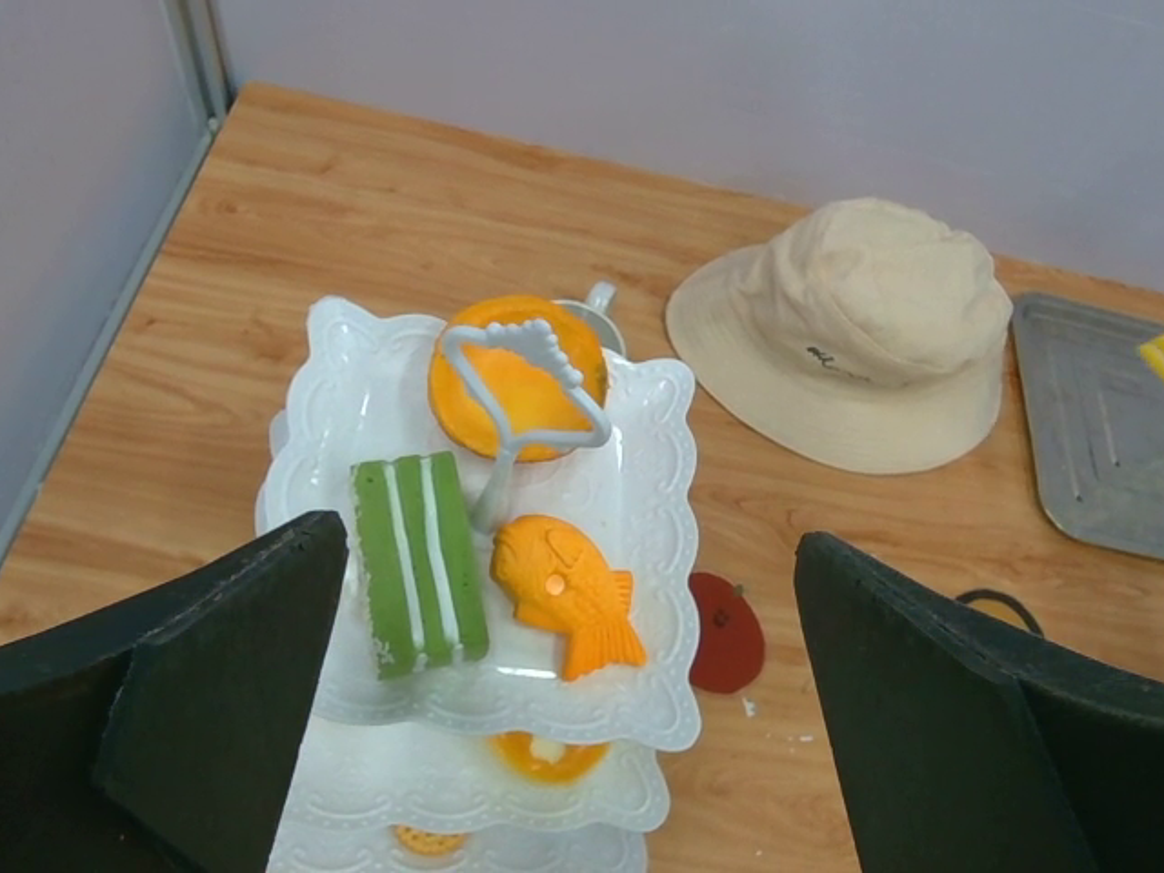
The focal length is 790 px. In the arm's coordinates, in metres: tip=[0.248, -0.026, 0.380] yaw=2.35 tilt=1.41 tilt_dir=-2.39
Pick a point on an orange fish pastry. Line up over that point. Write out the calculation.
Orange fish pastry: at (571, 595)
Going straight down, the gripper lands at: (508, 686)
Gap right in the picture ≈ 0.018 m
Gap up in the picture ≈ 0.027 m
Picture right, in the arm's axes = (cos(yaw), sin(yaw)) = (cos(2.35), sin(2.35)) = (-0.703, 0.711)
Picture up, in the arm's axes = (-sin(yaw), cos(yaw)) = (-0.711, -0.703)
Move = gap right × picture right + gap up × picture up = 0.018 × (-0.703, 0.711) + 0.027 × (-0.711, -0.703) = (-0.032, -0.006) m
Goal = tip + move = (0.248, -0.026) + (-0.032, -0.006) = (0.216, -0.032) m
Distance to move = √((-0.032)² + (-0.006)²) = 0.033 m
Lined up before moving (within 0.02 m)? 0.033 ≥ 0.02, so no
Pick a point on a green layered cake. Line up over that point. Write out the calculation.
Green layered cake: at (411, 508)
Going straight down, the gripper lands at: (508, 686)
Gap right in the picture ≈ -0.035 m
Gap up in the picture ≈ 0.046 m
Picture right, in the arm's axes = (cos(yaw), sin(yaw)) = (cos(2.35), sin(2.35)) = (-0.703, 0.711)
Picture up, in the arm's axes = (-sin(yaw), cos(yaw)) = (-0.711, -0.703)
Move = gap right × picture right + gap up × picture up = -0.035 × (-0.703, 0.711) + 0.046 × (-0.711, -0.703) = (-0.008, -0.057) m
Goal = tip + move = (0.248, -0.026) + (-0.008, -0.057) = (0.240, -0.083) m
Distance to move = √((-0.008)² + (-0.057)²) = 0.058 m
Lined up before moving (within 0.02 m)? 0.058 ≥ 0.02, so no
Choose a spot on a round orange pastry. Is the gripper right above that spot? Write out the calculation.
Round orange pastry: at (550, 762)
Going straight down, the gripper lands at: (508, 686)
Gap right in the picture ≈ 0.028 m
Gap up in the picture ≈ -0.007 m
Picture right, in the arm's axes = (cos(yaw), sin(yaw)) = (cos(2.35), sin(2.35)) = (-0.703, 0.711)
Picture up, in the arm's axes = (-sin(yaw), cos(yaw)) = (-0.711, -0.703)
Move = gap right × picture right + gap up × picture up = 0.028 × (-0.703, 0.711) + (-0.007) × (-0.711, -0.703) = (-0.015, 0.025) m
Goal = tip + move = (0.248, -0.026) + (-0.015, 0.025) = (0.233, -0.001) m
Distance to move = √((-0.015)² + 0.025²) = 0.029 m
Lined up (within 0.02 m)? 0.029 ≥ 0.02, so no
